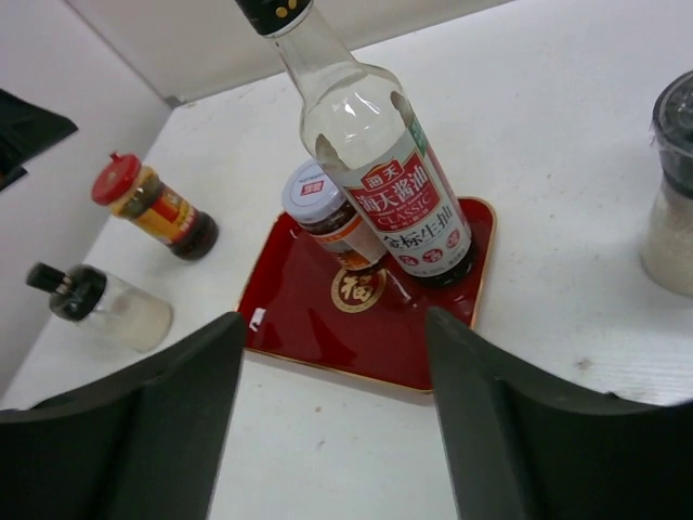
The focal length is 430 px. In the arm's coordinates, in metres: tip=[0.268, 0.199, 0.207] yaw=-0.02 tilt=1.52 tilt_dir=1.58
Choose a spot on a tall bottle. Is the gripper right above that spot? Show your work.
Tall bottle: at (362, 132)
Where the gripper would land: (479, 439)
Offset right in the image ~ 0.008 m, after correcting for the viewing angle (in raw pixels, the point is left of the landing spot)
Offset up in the image ~ 0.115 m
Image right, in the arm's axes = (cos(yaw), sin(yaw)) = (cos(-0.02), sin(-0.02)) = (1.000, -0.020)
Image up, in the arm's axes = (-sin(yaw), cos(yaw)) = (0.020, 1.000)
Move = offset right * image right + offset up * image up = 0.008 * (1.000, -0.020) + 0.115 * (0.020, 1.000) = (0.010, 0.115) m
Goal = tip + move = (0.268, 0.199) + (0.010, 0.115) = (0.278, 0.314) m
Length of the move = sqrt(0.010**2 + 0.115**2) = 0.115 m
Lined up (within 0.02 m)? 0.115 >= 0.02, so no
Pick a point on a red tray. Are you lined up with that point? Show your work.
Red tray: at (316, 314)
Where the gripper would land: (479, 439)
Offset right in the image ~ -0.127 m
Offset up in the image ~ 0.126 m
Image right, in the arm's axes = (cos(yaw), sin(yaw)) = (cos(-0.02), sin(-0.02)) = (1.000, -0.020)
Image up, in the arm's axes = (-sin(yaw), cos(yaw)) = (0.020, 1.000)
Move = offset right * image right + offset up * image up = -0.127 * (1.000, -0.020) + 0.126 * (0.020, 1.000) = (-0.124, 0.129) m
Goal = tip + move = (0.268, 0.199) + (-0.124, 0.129) = (0.144, 0.328) m
Length of the move = sqrt((-0.124)**2 + 0.129**2) = 0.179 m
Lined up (within 0.02 m)? 0.179 >= 0.02, so no
